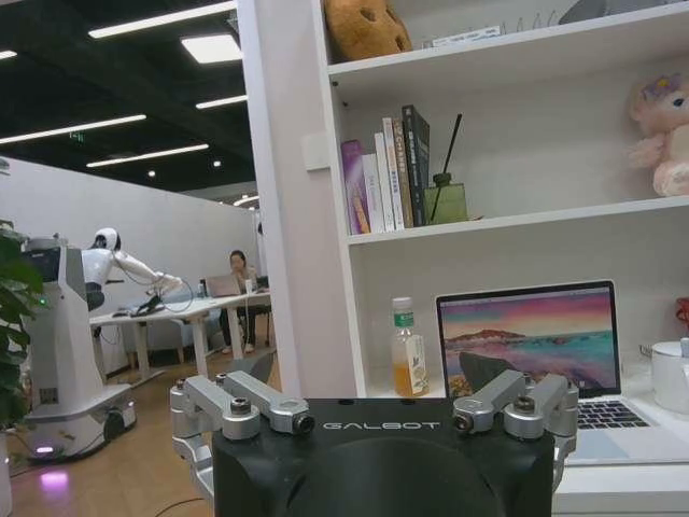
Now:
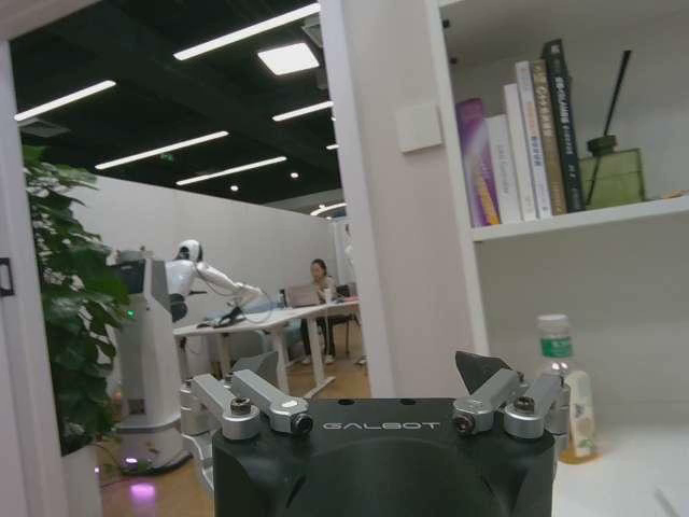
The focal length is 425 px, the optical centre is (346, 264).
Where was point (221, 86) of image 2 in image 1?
[140, 69]
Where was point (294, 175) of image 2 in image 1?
[216, 163]
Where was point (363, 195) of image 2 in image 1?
[274, 204]
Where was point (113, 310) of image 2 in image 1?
[26, 298]
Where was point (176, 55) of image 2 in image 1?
[90, 33]
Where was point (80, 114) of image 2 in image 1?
out of view
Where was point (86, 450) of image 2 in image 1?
out of view
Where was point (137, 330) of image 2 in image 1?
[50, 318]
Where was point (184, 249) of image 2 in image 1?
[101, 237]
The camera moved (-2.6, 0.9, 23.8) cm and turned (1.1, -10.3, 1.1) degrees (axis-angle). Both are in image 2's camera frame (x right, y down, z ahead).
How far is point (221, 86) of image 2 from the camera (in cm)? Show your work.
Match in image 1: (140, 69)
Lens distortion: small
Without the rotation = (140, 69) rotated by (-1.1, 10.3, -1.1) degrees = (226, 94)
Disparity in y = 94 - 86 = 8 px, too small to triangulate
Estimated depth ~ 538.7 cm
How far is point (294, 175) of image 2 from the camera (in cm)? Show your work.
Match in image 1: (216, 163)
Lens distortion: small
Without the rotation = (216, 163) rotated by (-1.1, 10.3, -1.1) degrees = (295, 177)
Disparity in y = 177 - 175 = 2 px, too small to triangulate
Estimated depth ~ 691.5 cm
